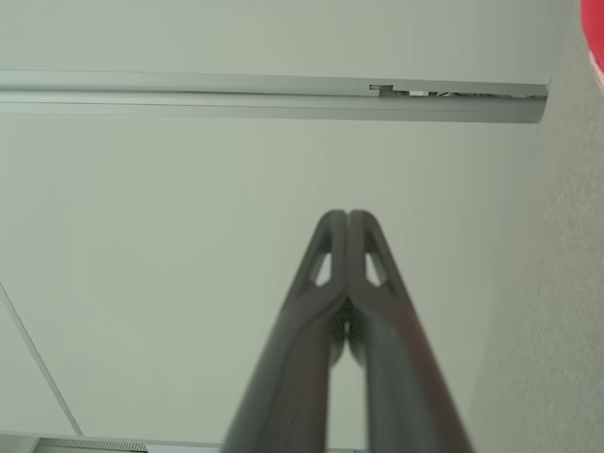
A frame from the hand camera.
If you measured straight from the point at x=16, y=373 to the point at x=597, y=409 with a ruler, what would you get?
Options: 29.9 inches | 196.5 inches | 56.0 inches | 104.9 inches
-> 56.0 inches
What's the z-distance of the point at x=16, y=373 from the camera?
Options: 52.0 inches | 26.4 inches
-> 52.0 inches
Determine whether the point at x=142, y=306 is positioned farther from the camera than the point at x=597, y=409.
Options: Yes | No
-> Yes
At what distance from the camera does the point at x=461, y=90 appear?
Options: 27.3 inches | 54.3 inches
-> 27.3 inches
Looking at this photo, what's the depth of the point at x=459, y=98?
Options: 14.0 inches | 27.6 inches | 108.2 inches | 54.7 inches
-> 27.6 inches
For this image, determine the depth of the point at x=11, y=317.
Options: 27.4 inches | 78.0 inches | 46.2 inches
-> 46.2 inches
Can you tell how far the point at x=478, y=328 is from the camera?
Options: 60.9 inches | 17.4 inches | 40.1 inches | 26.4 inches
-> 40.1 inches
